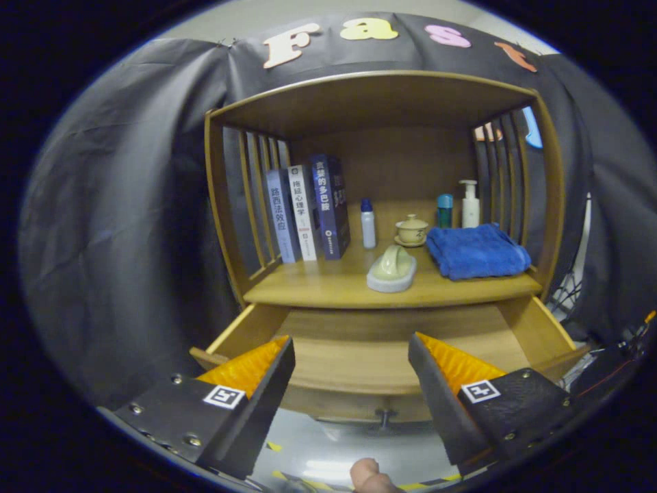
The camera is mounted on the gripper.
Compare the depth of the tabletop located at (319,287) and the books located at (309,206); which is closer to the camera? the tabletop
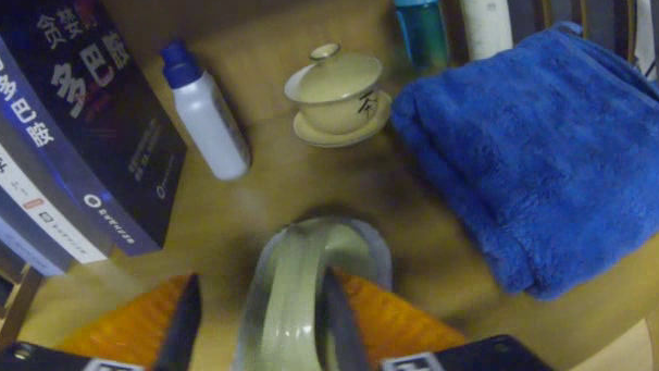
Compare the depth of the blue bottle located at (419,21) and the folded blue towel located at (550,156); which is closer to the camera? the folded blue towel
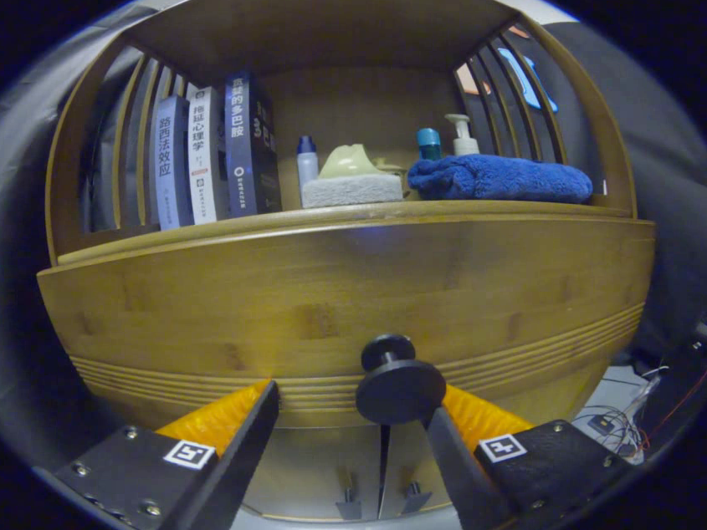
Compare the depth of pixel (275,326) and pixel (176,136); which is closer to the camera? pixel (275,326)
